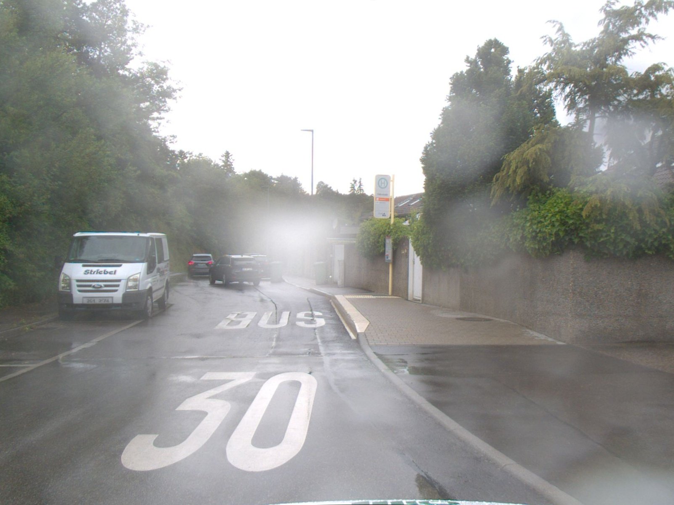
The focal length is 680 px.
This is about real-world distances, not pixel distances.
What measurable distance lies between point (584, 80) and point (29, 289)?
49.1 feet

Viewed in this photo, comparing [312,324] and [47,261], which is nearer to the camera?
[312,324]

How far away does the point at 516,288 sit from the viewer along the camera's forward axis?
13161mm

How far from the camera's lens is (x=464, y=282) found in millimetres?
15776

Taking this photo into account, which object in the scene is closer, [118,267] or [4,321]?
[4,321]

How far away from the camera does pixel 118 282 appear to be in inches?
601

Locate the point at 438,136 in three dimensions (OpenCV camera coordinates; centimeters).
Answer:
(216, -235, 1440)

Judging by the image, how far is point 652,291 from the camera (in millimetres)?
11164

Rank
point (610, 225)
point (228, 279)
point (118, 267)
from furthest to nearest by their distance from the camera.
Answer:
point (228, 279) > point (118, 267) > point (610, 225)

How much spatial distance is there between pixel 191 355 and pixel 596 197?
6730 mm

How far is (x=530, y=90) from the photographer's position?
12.5 meters

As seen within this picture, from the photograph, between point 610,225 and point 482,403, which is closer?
point 610,225

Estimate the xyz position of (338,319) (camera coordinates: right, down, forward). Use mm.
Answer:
(23, 1418, 15116)

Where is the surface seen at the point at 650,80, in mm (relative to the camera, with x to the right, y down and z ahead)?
(5440, -2846, 11545)

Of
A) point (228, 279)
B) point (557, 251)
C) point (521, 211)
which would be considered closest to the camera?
point (557, 251)

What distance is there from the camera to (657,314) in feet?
36.7

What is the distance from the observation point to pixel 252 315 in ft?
53.1

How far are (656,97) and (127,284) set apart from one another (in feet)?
37.0

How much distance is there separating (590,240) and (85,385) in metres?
10.8

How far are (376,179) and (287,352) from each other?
38.6ft

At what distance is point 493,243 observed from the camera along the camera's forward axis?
13.8 m

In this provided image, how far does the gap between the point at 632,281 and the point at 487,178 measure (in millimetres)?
3651

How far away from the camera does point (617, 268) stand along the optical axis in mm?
11142
